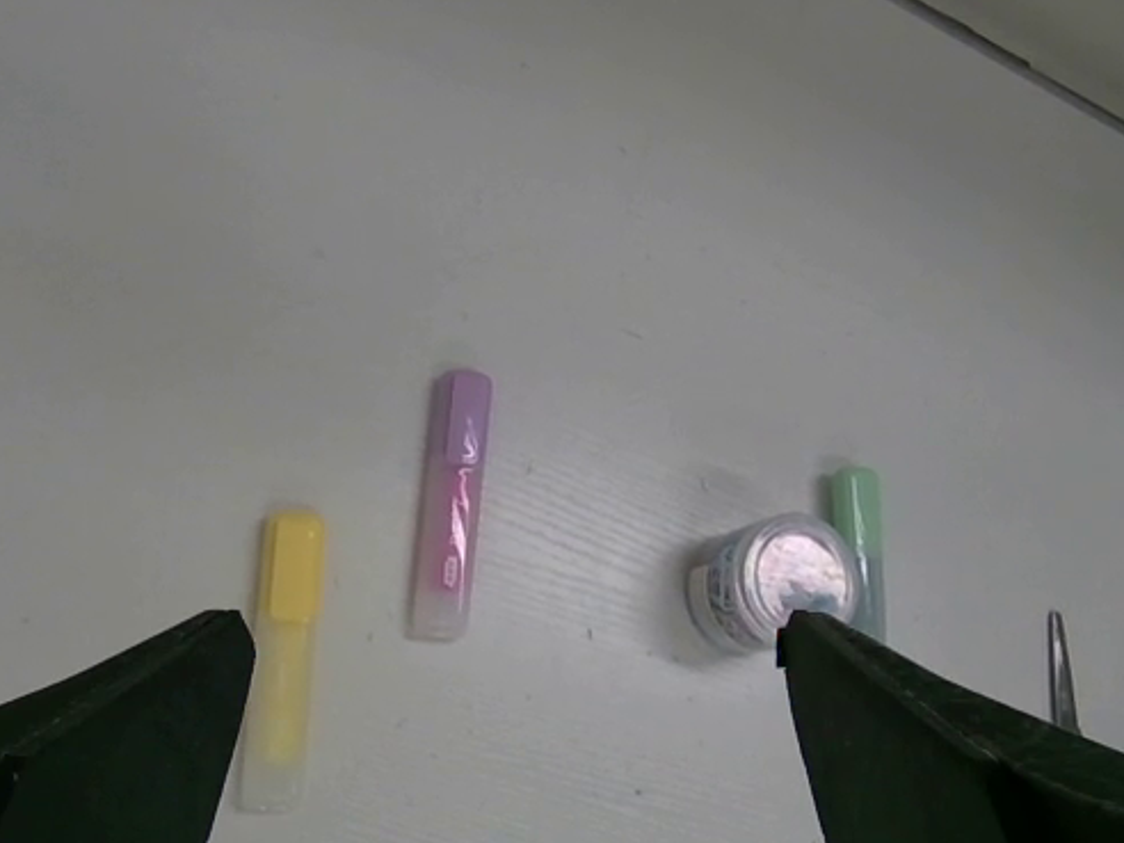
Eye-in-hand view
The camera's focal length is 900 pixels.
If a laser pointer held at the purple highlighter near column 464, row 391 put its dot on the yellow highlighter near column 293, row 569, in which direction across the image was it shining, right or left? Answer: Left
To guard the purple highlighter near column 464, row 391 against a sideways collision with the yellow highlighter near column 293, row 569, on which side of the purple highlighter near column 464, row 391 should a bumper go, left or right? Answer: Left
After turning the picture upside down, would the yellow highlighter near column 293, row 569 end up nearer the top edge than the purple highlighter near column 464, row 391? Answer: Yes
